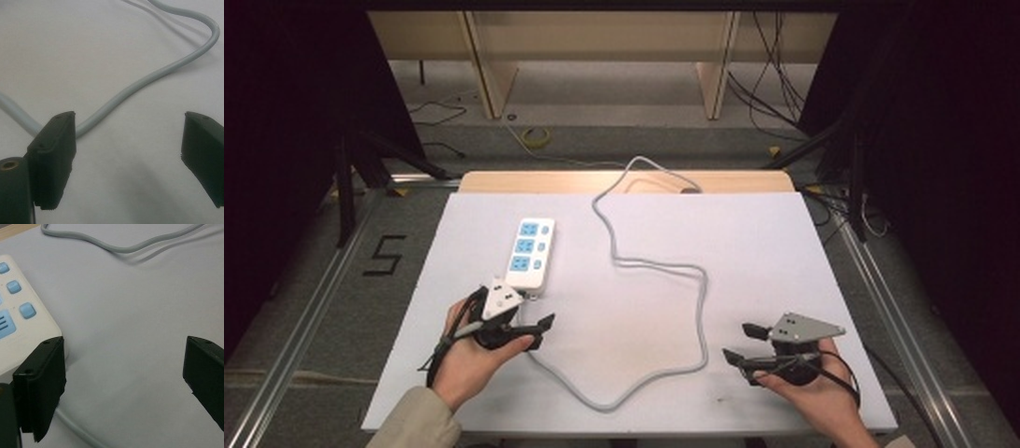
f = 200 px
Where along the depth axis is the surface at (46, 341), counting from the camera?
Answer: 10 cm
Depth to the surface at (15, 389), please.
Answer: 7 cm
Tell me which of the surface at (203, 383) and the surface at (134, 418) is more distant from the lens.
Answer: the surface at (134, 418)
